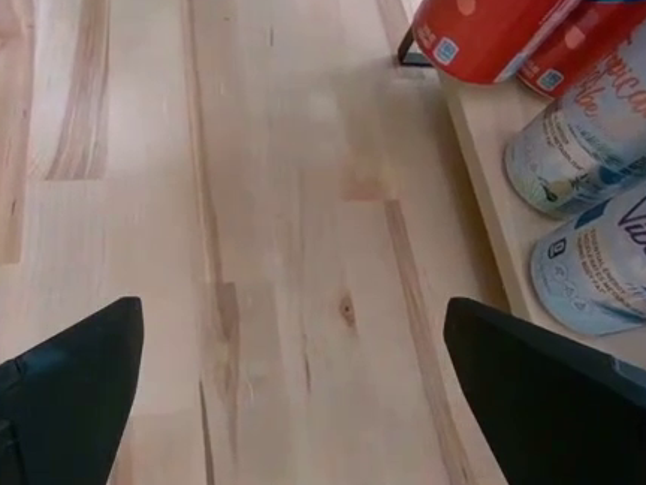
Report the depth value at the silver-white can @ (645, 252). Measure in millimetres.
I'd estimate 200 millimetres.
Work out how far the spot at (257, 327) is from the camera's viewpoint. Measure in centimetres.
Depth: 25.5 centimetres.
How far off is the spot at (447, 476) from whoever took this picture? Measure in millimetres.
I'd estimate 254 millimetres.
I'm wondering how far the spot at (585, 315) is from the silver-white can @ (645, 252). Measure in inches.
It's about 1.8 inches.
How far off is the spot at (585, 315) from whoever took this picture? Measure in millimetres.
The spot at (585, 315) sits about 236 millimetres away.
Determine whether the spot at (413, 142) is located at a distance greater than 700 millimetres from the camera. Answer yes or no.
No.
